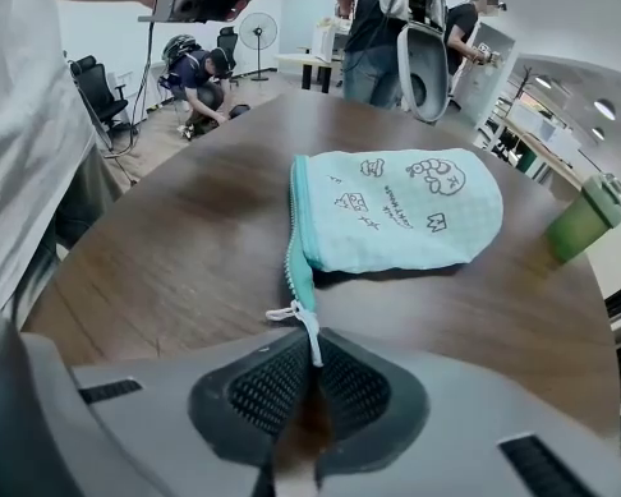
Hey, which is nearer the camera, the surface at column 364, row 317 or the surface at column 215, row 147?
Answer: the surface at column 364, row 317
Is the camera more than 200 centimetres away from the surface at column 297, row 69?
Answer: yes
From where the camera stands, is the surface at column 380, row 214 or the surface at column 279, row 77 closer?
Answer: the surface at column 380, row 214
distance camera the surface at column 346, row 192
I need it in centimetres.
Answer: roughly 17.4 centimetres
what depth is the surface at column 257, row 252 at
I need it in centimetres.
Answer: roughly 15.2 centimetres
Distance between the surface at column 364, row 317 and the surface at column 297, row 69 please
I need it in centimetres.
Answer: roughly 626.5 centimetres
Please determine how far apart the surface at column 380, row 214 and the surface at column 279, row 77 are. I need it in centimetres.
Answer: roughly 544.2 centimetres
